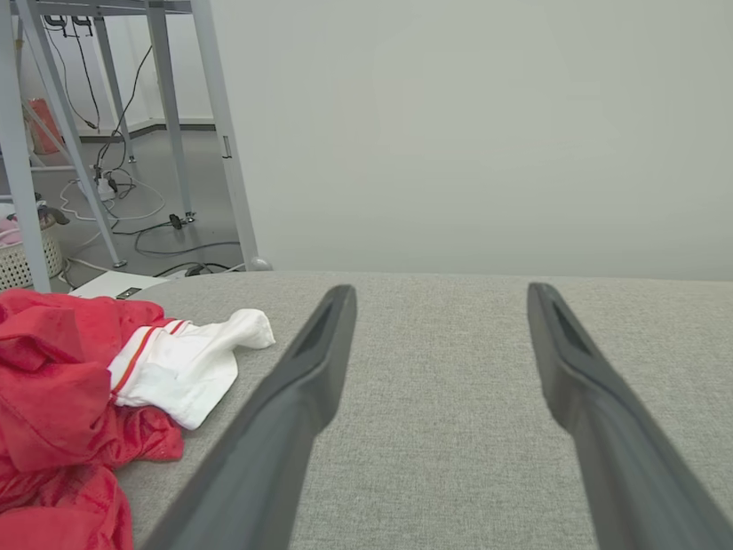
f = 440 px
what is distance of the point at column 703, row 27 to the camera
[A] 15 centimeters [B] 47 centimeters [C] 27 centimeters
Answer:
B
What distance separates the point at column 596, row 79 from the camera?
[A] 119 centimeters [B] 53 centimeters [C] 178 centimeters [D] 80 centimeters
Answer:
B
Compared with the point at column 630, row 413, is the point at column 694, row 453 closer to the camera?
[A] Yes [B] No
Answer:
B
